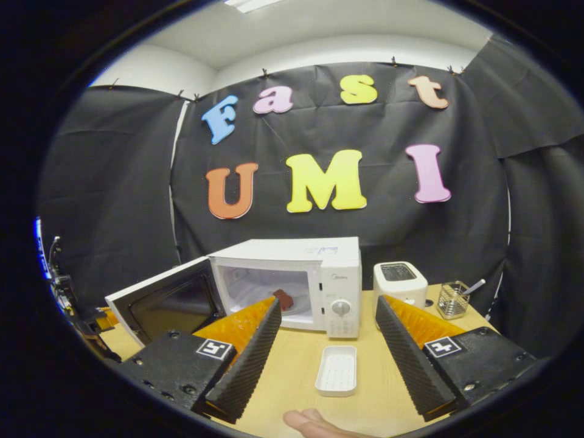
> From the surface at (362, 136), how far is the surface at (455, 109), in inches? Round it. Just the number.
23
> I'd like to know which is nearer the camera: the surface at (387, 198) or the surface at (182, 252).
surface at (387, 198)
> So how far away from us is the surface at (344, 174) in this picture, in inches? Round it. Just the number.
33
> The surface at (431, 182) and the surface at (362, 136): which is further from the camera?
surface at (362, 136)
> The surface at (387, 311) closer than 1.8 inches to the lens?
no
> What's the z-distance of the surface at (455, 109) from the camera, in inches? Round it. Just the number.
23
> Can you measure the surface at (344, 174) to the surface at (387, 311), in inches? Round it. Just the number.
32
